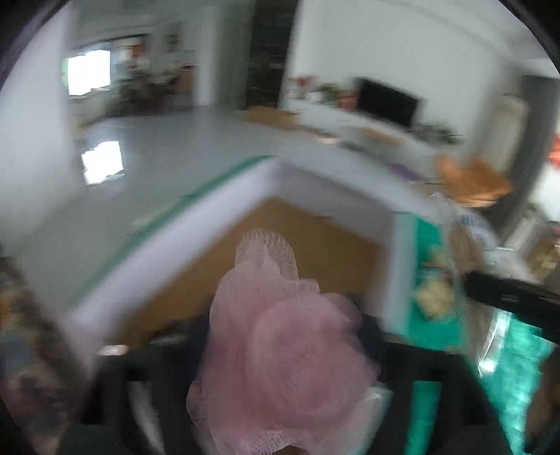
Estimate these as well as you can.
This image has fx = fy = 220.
1. How far back from the lens is the surface at (x=124, y=260)? Give it in meters. A rough figure will do.
0.2 m
2. what is distance between the surface at (x=377, y=155) and the surface at (x=121, y=338)
Give it in meters. A rough figure will do.
3.0 m
3. How far from the surface at (x=169, y=123) is the surface at (x=124, y=260)? Give it in meters. A rough figure will do.
3.2 m
4. Pick the nearer of the surface at (x=144, y=145) and the surface at (x=377, y=155).
the surface at (x=144, y=145)
5. Is the surface at (x=182, y=109) located more distant from the camera compared to the surface at (x=121, y=338)? Answer yes or no.
yes
6. the depth at the surface at (x=312, y=104)? Give it in meters. A rough figure will do.
2.5 m
